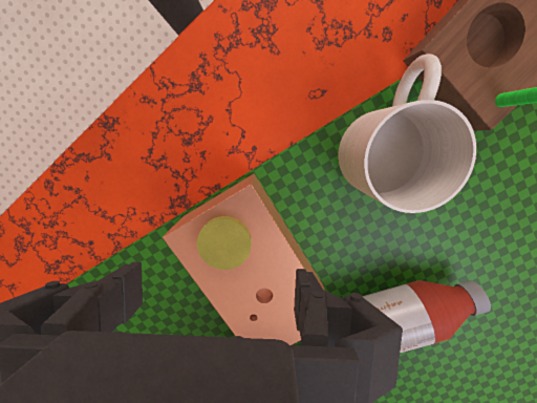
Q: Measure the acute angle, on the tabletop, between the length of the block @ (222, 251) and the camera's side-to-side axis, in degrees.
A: approximately 59°
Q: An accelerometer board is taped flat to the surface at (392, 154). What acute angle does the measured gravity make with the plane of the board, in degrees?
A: approximately 90°
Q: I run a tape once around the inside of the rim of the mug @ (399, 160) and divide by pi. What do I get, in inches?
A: approximately 3 inches
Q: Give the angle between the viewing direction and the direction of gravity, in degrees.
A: approximately 14°
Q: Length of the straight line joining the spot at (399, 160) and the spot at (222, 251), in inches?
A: approximately 7 inches
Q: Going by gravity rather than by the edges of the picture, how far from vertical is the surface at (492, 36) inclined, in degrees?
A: approximately 90°
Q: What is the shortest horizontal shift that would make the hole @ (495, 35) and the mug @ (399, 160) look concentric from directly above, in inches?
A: approximately 4 inches
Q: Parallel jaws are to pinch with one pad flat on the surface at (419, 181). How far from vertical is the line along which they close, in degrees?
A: approximately 90°
